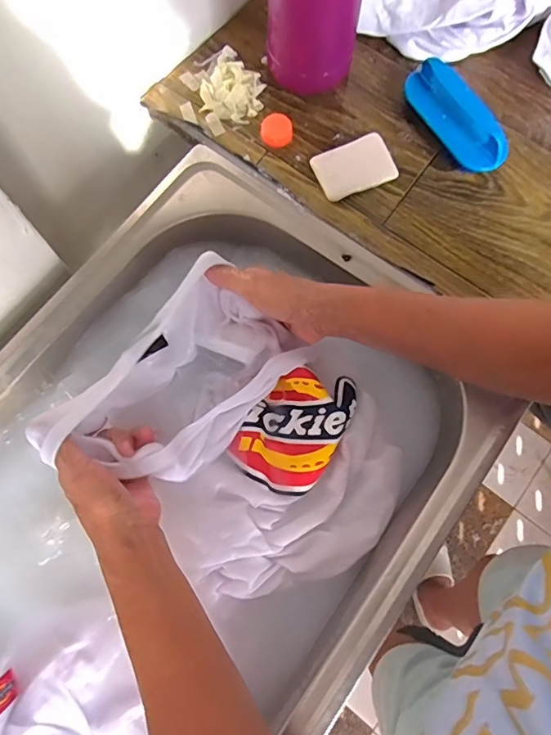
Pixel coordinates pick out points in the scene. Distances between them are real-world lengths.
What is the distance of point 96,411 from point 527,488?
1.15m

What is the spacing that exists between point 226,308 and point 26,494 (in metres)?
0.25

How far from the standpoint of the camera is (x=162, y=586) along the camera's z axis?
0.36 meters

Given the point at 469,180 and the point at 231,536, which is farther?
the point at 469,180

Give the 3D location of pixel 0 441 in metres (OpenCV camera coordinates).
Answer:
(-0.258, 0.069, 0.456)

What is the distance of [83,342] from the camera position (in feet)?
1.56

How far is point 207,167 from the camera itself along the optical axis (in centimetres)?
48.8

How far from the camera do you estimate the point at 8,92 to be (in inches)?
15.86

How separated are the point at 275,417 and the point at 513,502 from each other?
0.98m

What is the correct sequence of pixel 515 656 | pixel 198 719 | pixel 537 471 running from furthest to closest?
1. pixel 537 471
2. pixel 198 719
3. pixel 515 656

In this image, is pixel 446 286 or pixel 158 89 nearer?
pixel 446 286

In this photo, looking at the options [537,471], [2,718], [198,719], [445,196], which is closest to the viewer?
[198,719]

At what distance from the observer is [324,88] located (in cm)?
52.0

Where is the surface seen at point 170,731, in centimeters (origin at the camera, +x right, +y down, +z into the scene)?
(-6.7, 23.3, 31.3)

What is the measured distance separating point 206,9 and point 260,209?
0.22 m

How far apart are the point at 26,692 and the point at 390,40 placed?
70.9 centimetres

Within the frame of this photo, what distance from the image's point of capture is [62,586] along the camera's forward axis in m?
0.43

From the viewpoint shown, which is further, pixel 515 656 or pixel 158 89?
pixel 158 89

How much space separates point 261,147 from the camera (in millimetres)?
496

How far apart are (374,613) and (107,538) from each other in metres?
0.22

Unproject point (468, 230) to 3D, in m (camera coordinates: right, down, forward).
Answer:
(0.186, -0.132, 0.471)

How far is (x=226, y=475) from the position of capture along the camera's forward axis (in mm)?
446

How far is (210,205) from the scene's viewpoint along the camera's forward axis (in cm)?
48.0
